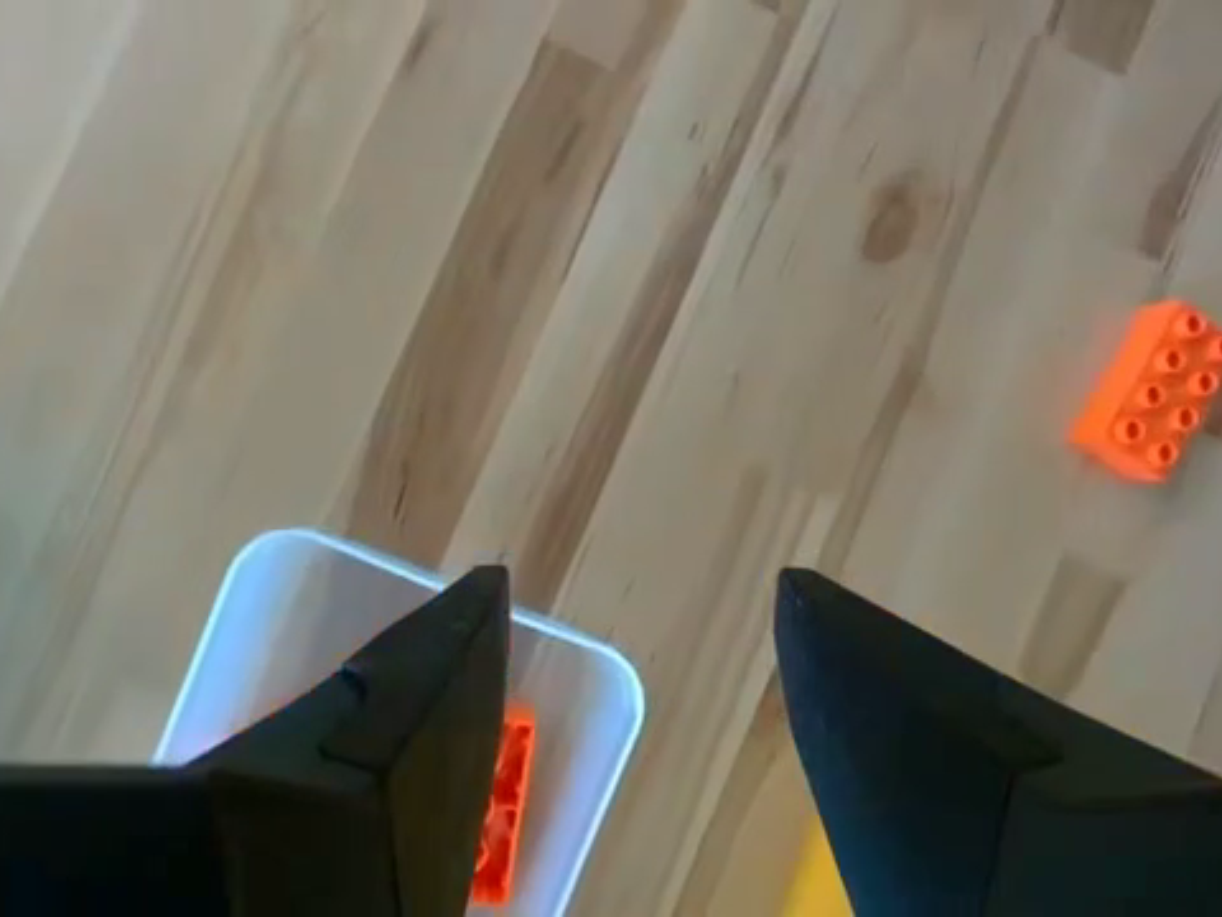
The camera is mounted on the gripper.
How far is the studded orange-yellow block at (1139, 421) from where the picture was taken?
317 millimeters
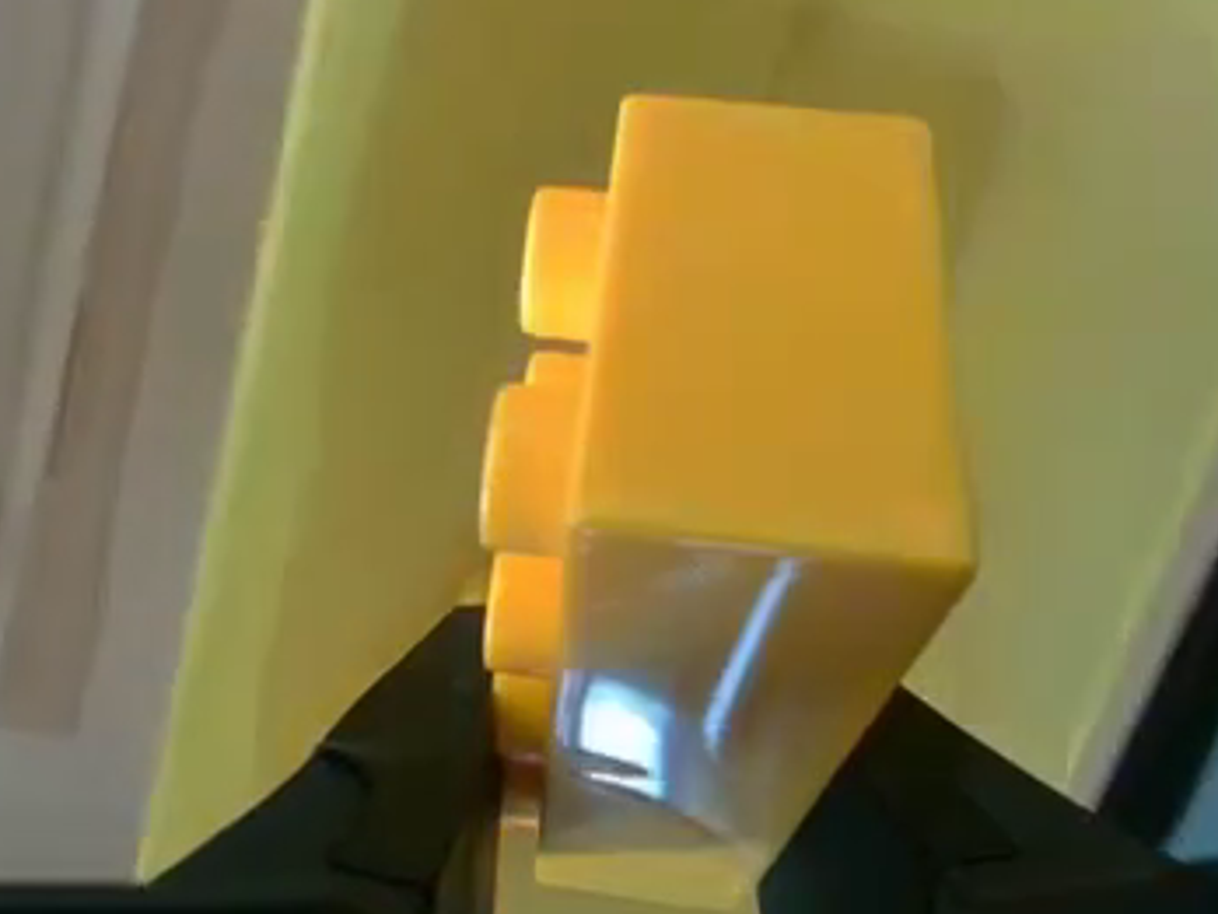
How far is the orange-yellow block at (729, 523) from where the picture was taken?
57 millimeters
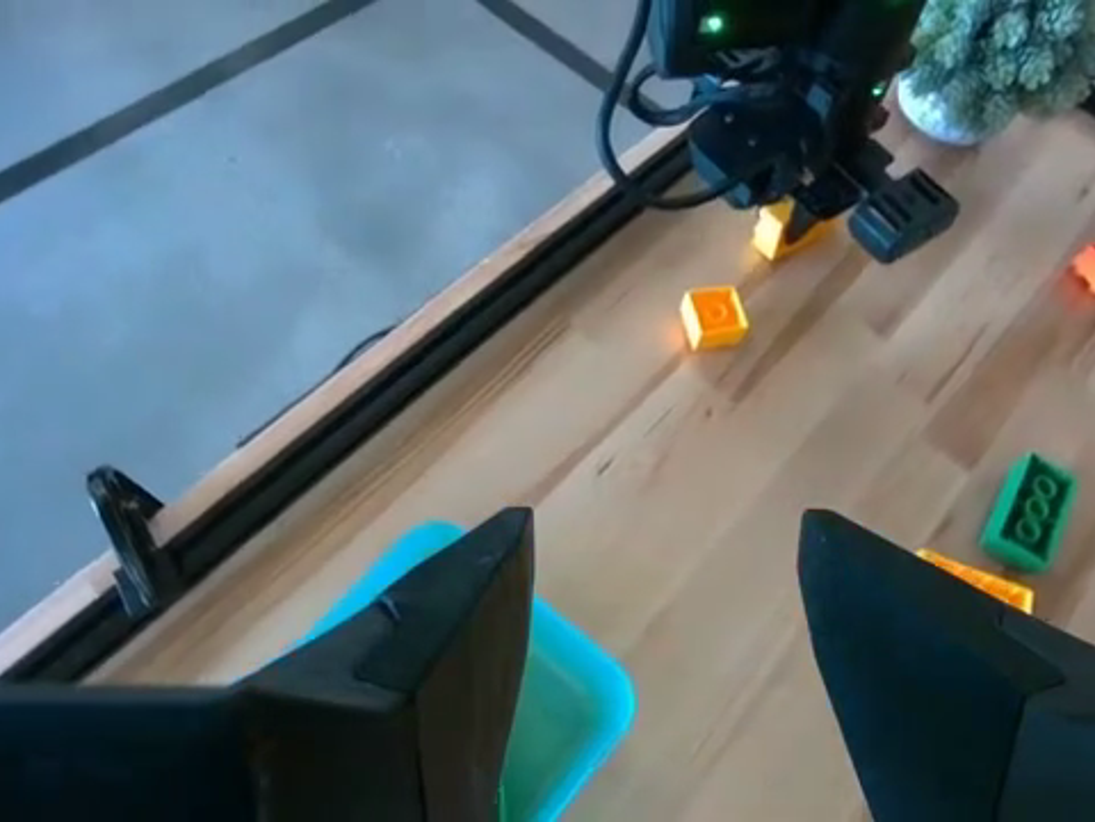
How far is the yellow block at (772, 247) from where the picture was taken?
511 millimeters
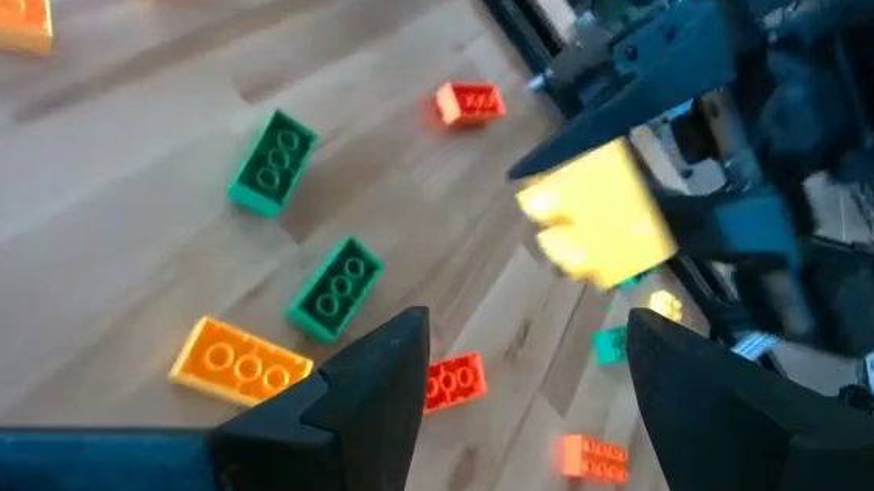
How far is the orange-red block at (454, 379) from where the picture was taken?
364 millimeters
